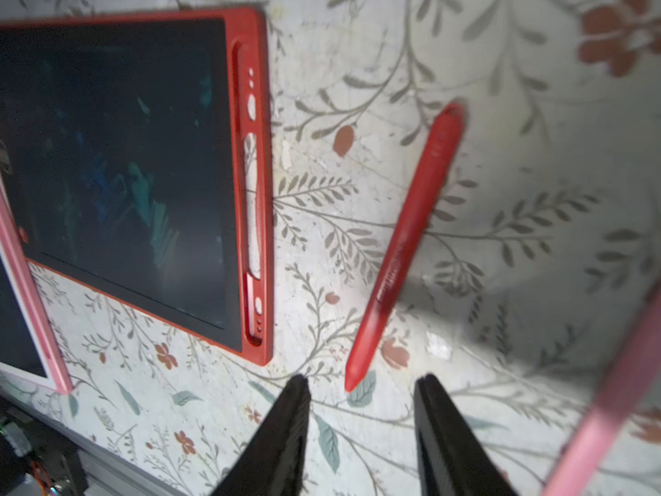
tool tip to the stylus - 4.7 cm
